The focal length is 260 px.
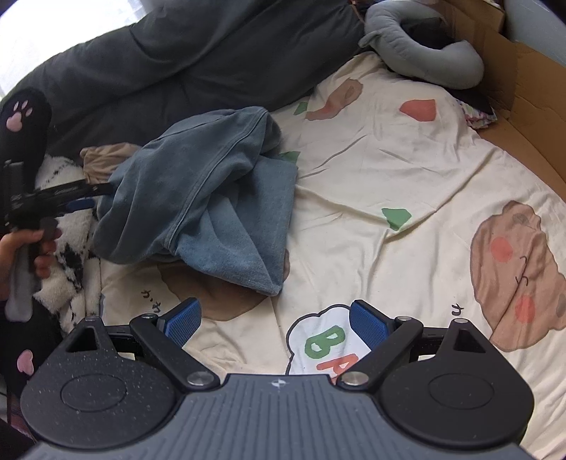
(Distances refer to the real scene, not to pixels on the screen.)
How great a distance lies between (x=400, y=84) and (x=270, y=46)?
0.287 metres

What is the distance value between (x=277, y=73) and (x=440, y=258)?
1.626 ft

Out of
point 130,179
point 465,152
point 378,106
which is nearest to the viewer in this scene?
point 130,179

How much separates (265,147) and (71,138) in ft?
1.757

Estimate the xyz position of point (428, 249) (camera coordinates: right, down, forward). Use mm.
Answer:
(184, 14, 292)

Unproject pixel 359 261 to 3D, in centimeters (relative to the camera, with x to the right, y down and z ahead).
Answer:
(9.6, 2.8, 31.3)

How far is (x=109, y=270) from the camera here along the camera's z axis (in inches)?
16.12

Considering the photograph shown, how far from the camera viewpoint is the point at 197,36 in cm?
42.2

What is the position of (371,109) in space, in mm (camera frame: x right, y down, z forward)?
(171, -246, 435)

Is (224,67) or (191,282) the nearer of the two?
(191,282)

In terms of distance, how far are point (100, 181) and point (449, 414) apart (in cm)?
63.2

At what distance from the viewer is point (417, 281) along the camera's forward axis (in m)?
0.275

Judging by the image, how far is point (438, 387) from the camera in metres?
0.047

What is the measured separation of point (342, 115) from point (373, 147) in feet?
0.378

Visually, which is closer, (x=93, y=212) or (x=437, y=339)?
(x=437, y=339)

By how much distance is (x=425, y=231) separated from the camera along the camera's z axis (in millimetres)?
307

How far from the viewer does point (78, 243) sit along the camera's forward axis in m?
0.383

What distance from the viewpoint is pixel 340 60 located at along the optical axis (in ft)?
1.588

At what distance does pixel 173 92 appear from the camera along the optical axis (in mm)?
491

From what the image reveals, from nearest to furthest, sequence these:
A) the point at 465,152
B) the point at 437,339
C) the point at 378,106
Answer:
1. the point at 437,339
2. the point at 465,152
3. the point at 378,106

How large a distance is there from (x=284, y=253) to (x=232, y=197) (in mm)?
113

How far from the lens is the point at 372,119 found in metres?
0.429
